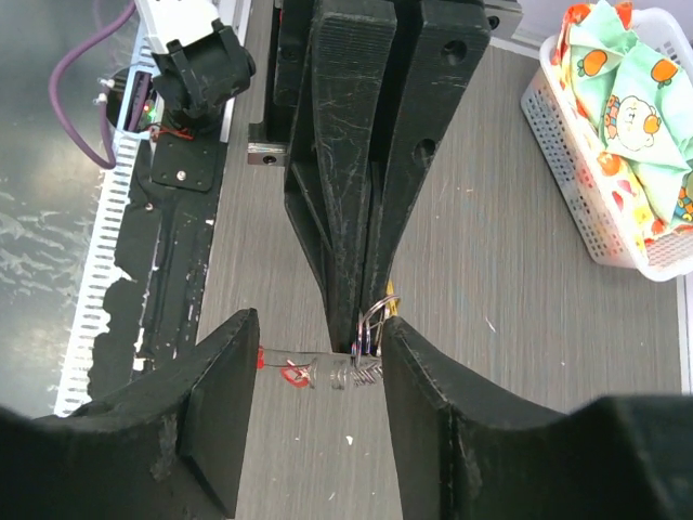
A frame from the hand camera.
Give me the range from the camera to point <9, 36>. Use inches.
About 20.4 in
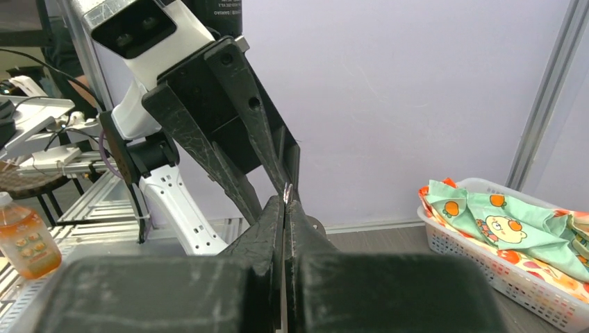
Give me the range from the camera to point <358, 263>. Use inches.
About 1.4 in
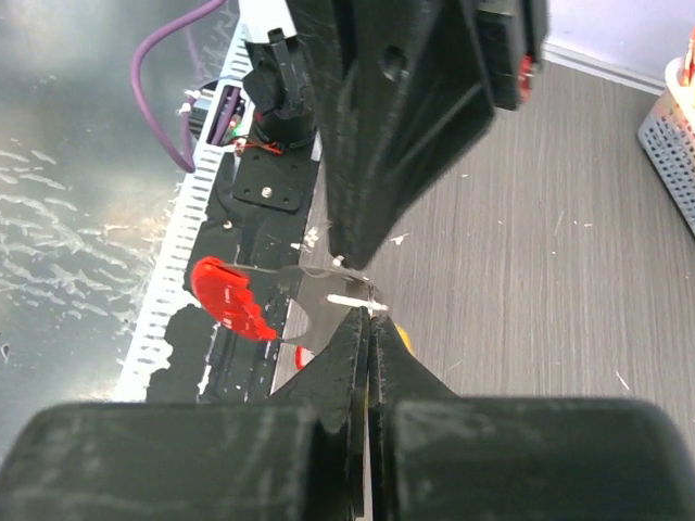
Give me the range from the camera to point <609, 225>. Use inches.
About 22.2 in
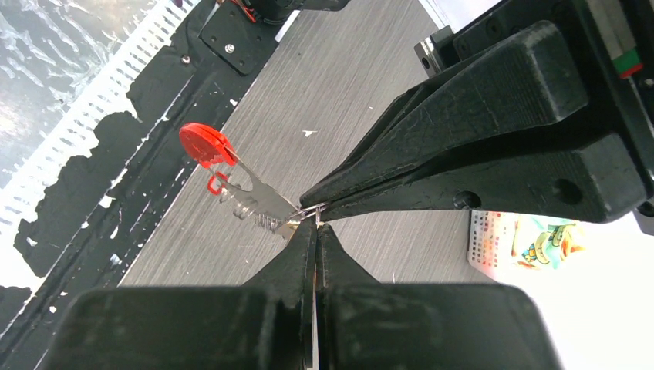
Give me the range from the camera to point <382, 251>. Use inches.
About 21.9 in
